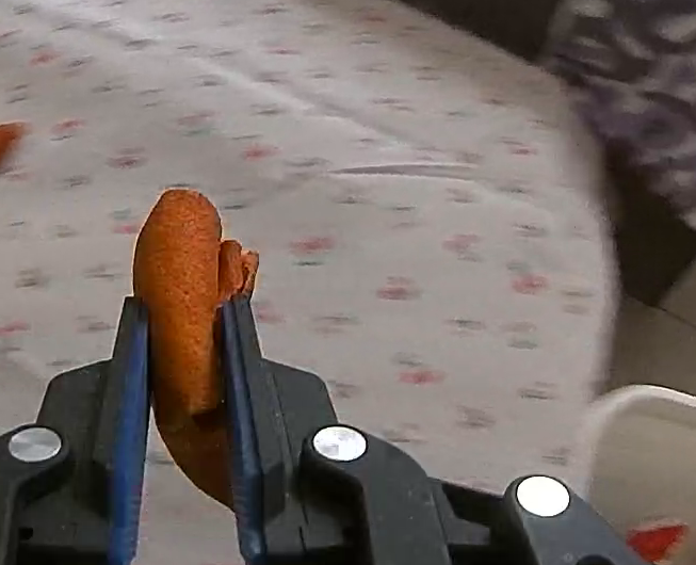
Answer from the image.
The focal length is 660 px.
the orange peel at column 184, row 295 distance to camera: 108mm
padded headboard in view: no
